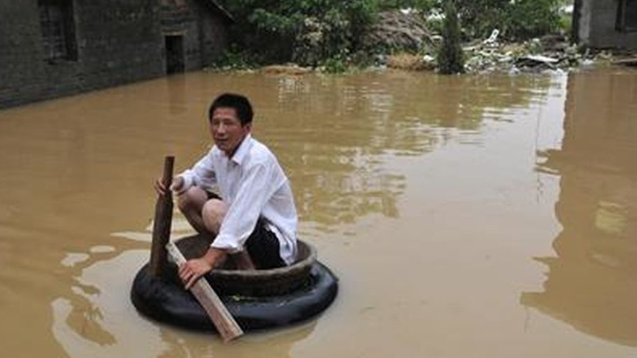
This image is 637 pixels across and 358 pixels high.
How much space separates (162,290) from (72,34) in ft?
35.0

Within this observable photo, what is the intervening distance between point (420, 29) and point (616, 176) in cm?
1416

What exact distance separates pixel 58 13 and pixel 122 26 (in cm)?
171

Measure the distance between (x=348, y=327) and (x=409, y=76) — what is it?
1224 cm

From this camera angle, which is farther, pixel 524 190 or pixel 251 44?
pixel 251 44

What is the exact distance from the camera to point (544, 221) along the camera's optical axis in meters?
5.30

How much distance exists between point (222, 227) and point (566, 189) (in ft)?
12.6

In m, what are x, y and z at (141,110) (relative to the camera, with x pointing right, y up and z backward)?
(-2.73, 1.05, -10.53)

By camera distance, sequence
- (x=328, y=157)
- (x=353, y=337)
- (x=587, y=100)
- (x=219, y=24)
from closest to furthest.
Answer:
(x=353, y=337)
(x=328, y=157)
(x=587, y=100)
(x=219, y=24)

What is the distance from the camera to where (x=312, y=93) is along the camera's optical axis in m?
12.6

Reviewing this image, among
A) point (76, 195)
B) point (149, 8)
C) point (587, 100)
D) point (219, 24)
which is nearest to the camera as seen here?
point (76, 195)

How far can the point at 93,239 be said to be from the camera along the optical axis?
4717 millimetres

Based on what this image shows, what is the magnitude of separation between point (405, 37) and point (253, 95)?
312 inches

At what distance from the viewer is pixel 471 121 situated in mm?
9651

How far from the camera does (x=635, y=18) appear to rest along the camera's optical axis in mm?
17866

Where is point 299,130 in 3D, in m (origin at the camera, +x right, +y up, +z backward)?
(-0.25, 0.63, -8.90)

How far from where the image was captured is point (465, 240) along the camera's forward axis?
4857mm

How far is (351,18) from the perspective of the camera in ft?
59.0

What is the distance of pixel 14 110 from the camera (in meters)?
10.8

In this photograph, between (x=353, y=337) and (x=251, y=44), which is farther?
(x=251, y=44)

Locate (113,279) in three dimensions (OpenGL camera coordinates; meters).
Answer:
(-1.21, -0.60, -4.06)

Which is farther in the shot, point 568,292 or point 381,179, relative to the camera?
point 381,179

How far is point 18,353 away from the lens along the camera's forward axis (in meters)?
3.14
